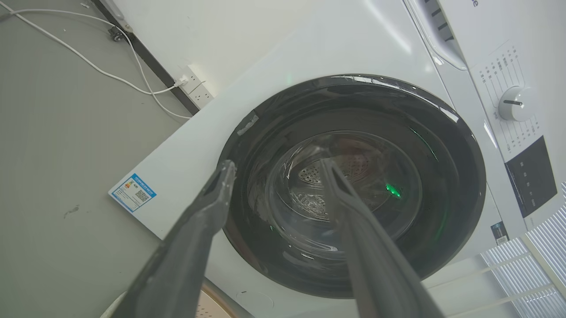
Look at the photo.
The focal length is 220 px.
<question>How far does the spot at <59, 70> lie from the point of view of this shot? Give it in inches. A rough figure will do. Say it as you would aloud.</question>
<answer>Twenty-four inches</answer>
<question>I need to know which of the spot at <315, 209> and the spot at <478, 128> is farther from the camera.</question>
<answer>The spot at <315, 209></answer>
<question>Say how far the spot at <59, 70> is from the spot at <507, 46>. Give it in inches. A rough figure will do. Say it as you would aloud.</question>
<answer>Forty-two inches</answer>
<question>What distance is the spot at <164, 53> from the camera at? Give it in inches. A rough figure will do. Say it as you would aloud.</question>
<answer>Thirty-five inches</answer>
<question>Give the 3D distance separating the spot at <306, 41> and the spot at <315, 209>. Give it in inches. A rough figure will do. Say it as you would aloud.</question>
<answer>Fourteen inches</answer>
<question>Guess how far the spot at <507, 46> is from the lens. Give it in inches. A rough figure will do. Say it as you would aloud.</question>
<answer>Thirteen inches</answer>
